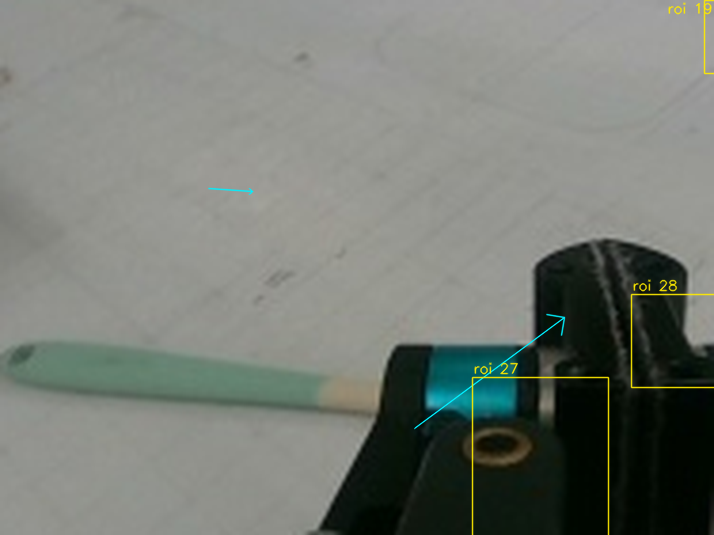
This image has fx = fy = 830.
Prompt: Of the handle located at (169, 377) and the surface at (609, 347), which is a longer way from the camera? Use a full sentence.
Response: Measured from the camera, the farther of the handle located at (169, 377) and the surface at (609, 347) is the handle located at (169, 377).

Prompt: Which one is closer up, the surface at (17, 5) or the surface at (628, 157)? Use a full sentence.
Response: Of the surface at (17, 5) and the surface at (628, 157), the one in front from the camera's view is the surface at (628, 157).

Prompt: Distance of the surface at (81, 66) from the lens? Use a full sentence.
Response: From the viewpoint of this photo, the surface at (81, 66) is 0.422 m away.

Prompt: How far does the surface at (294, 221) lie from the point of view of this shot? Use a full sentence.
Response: From the lens, the surface at (294, 221) is about 0.290 m away.

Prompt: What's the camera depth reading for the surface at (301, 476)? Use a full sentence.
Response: From the lens, the surface at (301, 476) is about 0.211 m away.

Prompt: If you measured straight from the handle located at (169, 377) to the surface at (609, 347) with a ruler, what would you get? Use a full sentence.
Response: The handle located at (169, 377) and the surface at (609, 347) are 0.189 m apart.

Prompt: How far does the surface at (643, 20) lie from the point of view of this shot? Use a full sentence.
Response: Looking through the camera, the surface at (643, 20) is about 0.338 m away.

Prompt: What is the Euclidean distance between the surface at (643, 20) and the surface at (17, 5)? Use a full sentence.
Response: The vector from the surface at (643, 20) to the surface at (17, 5) has a length of 0.350 m.

